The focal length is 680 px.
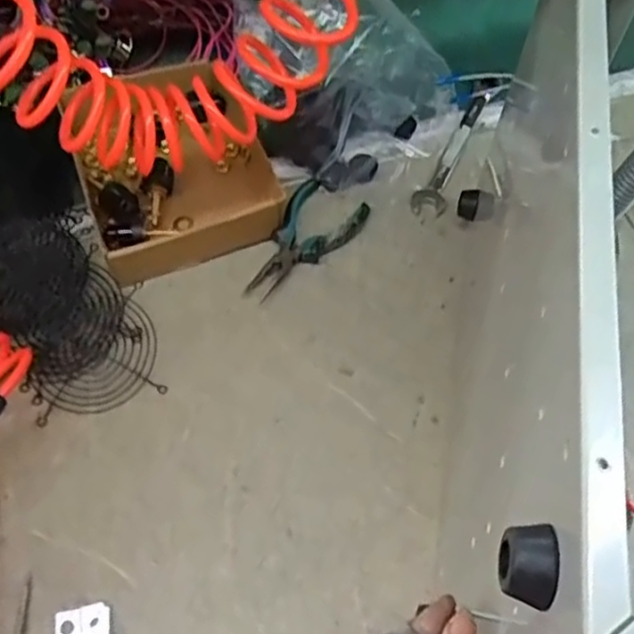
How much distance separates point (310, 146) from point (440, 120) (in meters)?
0.156

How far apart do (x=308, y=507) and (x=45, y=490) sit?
0.214 metres

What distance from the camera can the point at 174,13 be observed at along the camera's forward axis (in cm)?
80.4

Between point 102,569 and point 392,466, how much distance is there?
0.798 ft

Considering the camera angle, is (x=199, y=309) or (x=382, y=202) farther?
(x=382, y=202)

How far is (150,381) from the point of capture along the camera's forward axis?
0.602 meters

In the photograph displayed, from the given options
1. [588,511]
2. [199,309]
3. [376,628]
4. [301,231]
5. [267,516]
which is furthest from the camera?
[301,231]

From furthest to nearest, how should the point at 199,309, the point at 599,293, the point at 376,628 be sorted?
the point at 199,309, the point at 376,628, the point at 599,293

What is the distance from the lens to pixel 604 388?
0.869 ft

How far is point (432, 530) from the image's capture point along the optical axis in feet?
1.778

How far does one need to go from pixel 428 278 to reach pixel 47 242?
371 millimetres

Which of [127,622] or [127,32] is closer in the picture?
[127,622]

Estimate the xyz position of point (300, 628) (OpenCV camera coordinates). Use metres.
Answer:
(-0.013, 0.232, 0.509)

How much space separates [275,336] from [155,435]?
0.447ft

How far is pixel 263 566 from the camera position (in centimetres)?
53.2

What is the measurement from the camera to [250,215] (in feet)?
2.123

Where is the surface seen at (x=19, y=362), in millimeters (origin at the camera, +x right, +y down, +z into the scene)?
(-243, 37, 559)

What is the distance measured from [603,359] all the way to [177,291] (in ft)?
1.488

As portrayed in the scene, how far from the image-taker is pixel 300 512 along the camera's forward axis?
558mm

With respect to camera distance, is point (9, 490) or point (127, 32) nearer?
point (9, 490)

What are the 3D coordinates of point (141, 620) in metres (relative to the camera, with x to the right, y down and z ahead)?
(-0.131, 0.226, 0.510)

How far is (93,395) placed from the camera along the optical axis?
596mm

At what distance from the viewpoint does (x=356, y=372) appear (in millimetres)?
617
